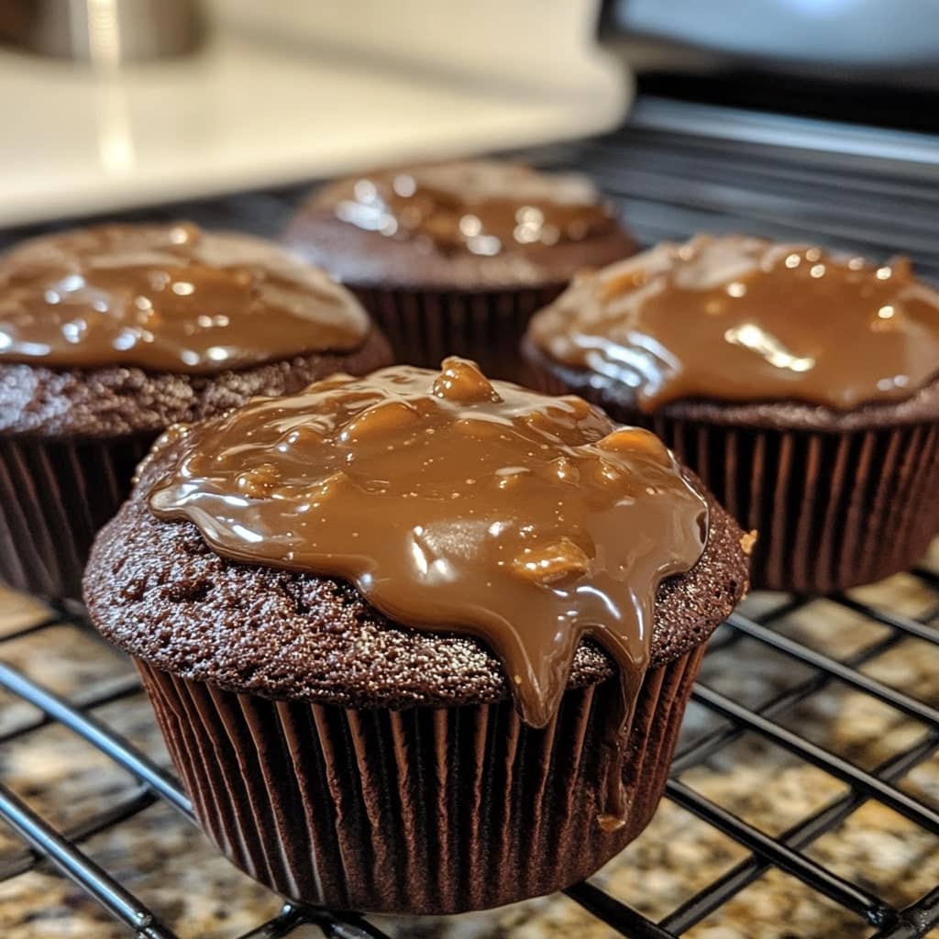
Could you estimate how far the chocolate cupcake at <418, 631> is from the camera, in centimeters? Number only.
22.7
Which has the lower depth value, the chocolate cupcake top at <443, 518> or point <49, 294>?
chocolate cupcake top at <443, 518>
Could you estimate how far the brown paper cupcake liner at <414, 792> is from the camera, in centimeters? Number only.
23.8
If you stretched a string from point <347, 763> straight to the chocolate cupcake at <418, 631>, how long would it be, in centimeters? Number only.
2.1
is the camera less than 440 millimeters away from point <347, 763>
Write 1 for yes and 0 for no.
1
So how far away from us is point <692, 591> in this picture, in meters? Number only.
0.241
